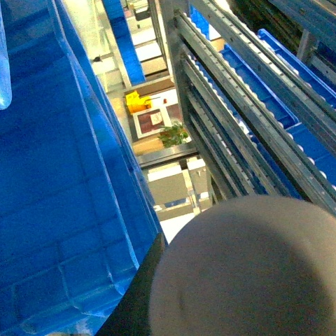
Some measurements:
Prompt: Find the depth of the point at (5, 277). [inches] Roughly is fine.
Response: Depth: 12 inches.

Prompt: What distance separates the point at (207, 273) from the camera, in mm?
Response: It's 75 millimeters away.

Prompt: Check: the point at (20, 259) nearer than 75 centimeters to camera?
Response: Yes

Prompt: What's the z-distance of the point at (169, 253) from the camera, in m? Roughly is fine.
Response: It's about 0.09 meters away.

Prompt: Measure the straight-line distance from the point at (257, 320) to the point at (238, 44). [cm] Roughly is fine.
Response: I'd say 65 centimeters.

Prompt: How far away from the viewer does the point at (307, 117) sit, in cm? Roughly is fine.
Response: Maybe 52 centimeters.

